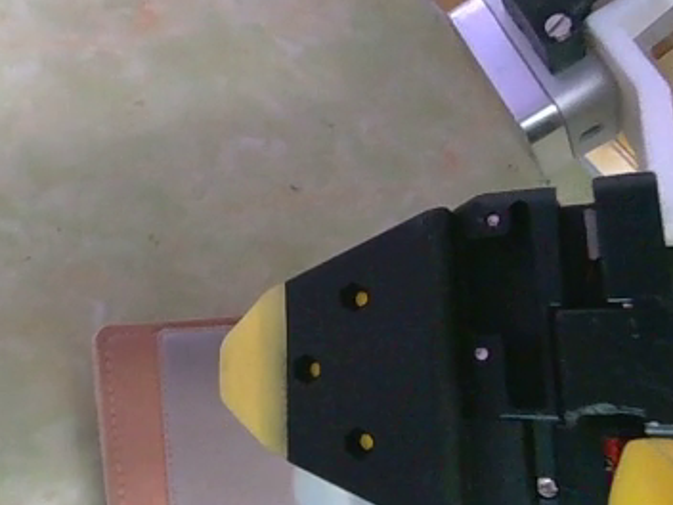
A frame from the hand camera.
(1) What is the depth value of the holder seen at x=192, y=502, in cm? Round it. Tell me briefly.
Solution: The distance between the lens and the holder seen at x=192, y=502 is 21 cm.
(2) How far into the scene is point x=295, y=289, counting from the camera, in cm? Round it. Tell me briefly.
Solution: The z-distance from the camera to point x=295, y=289 is 16 cm.
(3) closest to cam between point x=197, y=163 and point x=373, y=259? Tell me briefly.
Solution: Of the two, point x=197, y=163 and point x=373, y=259, the one nearest the camera is point x=373, y=259.
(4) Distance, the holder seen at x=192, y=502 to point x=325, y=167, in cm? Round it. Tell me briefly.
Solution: The holder seen at x=192, y=502 and point x=325, y=167 sit about 12 cm from each other.
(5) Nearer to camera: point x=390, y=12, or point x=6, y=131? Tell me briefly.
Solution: Comparing point x=390, y=12 and point x=6, y=131, the smaller distance from the camera belongs to point x=6, y=131.
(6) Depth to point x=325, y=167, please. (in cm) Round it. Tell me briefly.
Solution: Measured from the camera, point x=325, y=167 is 27 cm away.
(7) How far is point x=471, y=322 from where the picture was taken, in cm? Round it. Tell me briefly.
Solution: Along the camera's viewing axis, point x=471, y=322 is 15 cm out.
